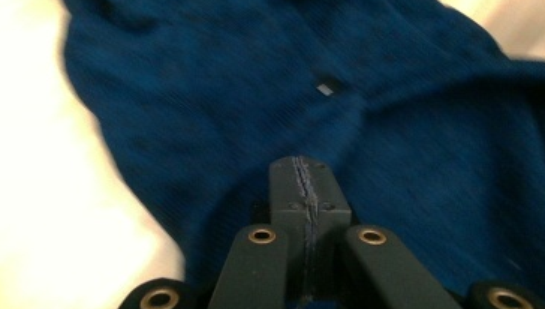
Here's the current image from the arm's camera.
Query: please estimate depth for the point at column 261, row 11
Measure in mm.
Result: 174mm.
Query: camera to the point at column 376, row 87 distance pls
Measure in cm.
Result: 16.7cm.
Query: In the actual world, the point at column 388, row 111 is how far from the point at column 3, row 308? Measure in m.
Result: 0.190m.
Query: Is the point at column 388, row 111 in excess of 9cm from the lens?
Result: Yes.
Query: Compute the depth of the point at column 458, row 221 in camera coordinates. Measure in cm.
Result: 13.7cm.
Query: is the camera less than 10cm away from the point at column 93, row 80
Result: No.
